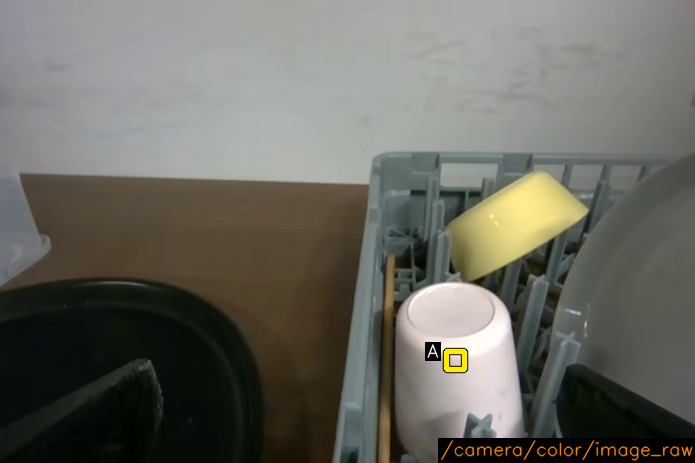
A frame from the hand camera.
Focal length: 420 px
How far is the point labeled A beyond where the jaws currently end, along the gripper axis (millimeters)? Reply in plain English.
Around 84 millimeters forward.
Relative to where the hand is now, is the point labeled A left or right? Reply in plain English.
Should be right.
